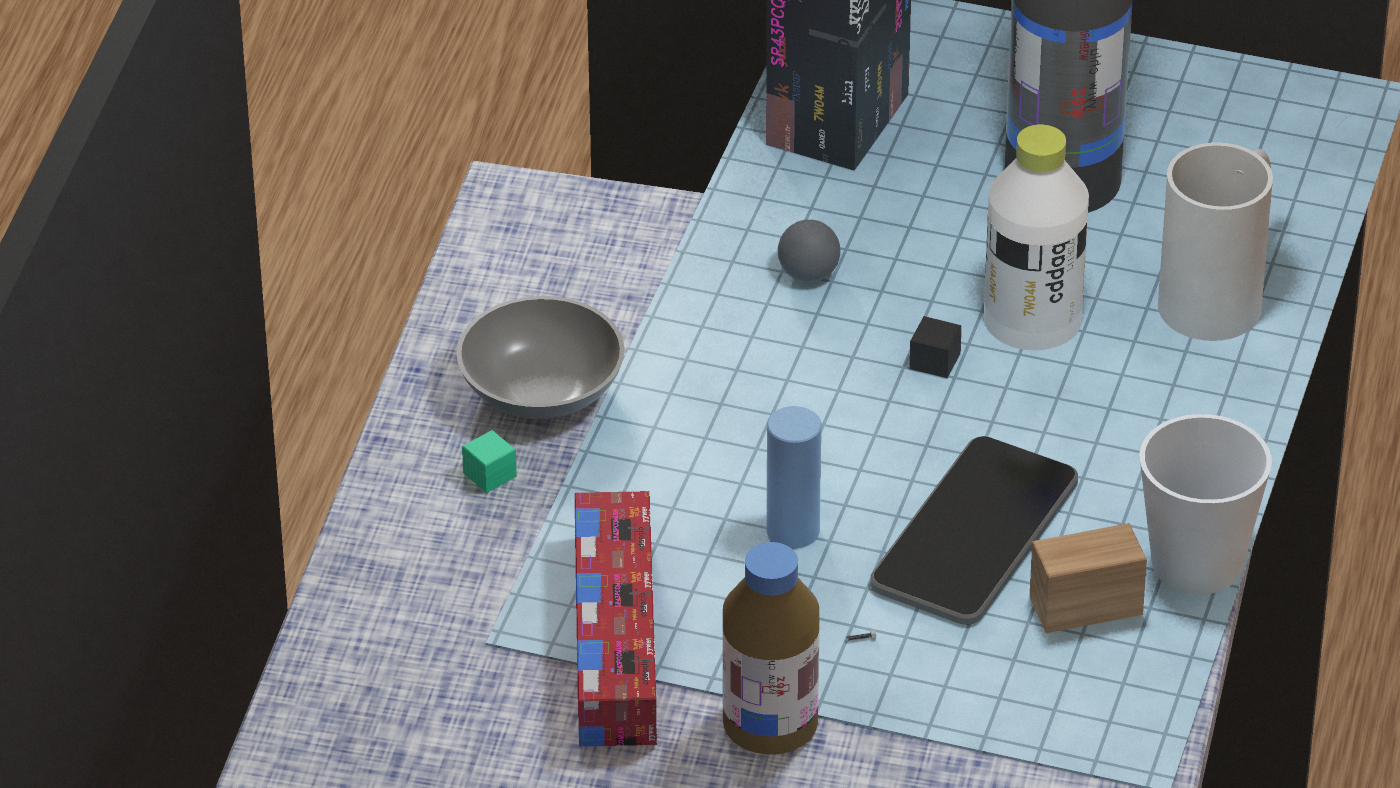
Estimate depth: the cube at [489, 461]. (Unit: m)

3.18

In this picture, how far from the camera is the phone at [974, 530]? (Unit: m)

3.15

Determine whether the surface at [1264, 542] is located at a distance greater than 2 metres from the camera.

yes

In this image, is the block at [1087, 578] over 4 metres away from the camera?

no

